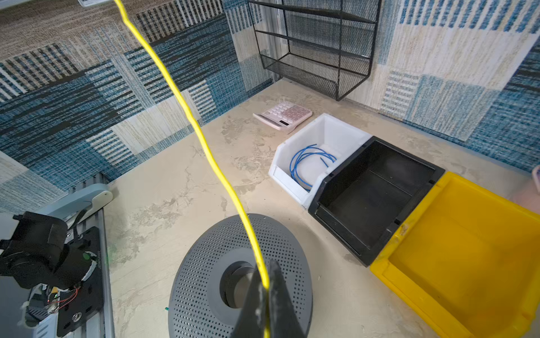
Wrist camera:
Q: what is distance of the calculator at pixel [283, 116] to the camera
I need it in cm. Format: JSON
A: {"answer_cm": 56.0}
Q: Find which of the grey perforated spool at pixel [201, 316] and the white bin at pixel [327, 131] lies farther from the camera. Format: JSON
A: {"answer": "white bin"}
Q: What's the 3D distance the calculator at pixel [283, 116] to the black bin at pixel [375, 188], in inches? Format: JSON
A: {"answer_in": 11.9}
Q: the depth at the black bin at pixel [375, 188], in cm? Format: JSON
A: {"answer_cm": 38.2}
